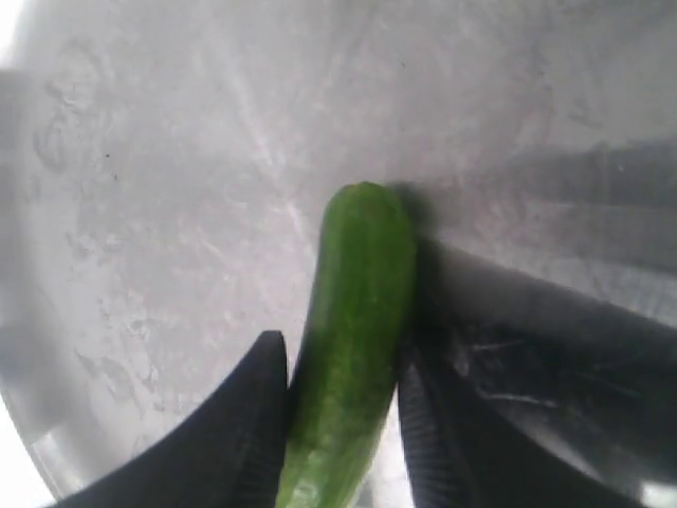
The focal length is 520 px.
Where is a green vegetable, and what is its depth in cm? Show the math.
Position in the image: (349, 348)
Edges: (302, 341), (397, 359)
Size in pixels = √((397 - 302)² + (359 - 341)²) = 97 px
Real size ≈ 2.0 cm
Depth = focal length · real size / size in pixels = 520 · 2.0 / 97 = 10.7 cm
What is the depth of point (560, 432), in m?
0.107
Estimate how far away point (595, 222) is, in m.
0.103
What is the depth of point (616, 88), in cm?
10.2
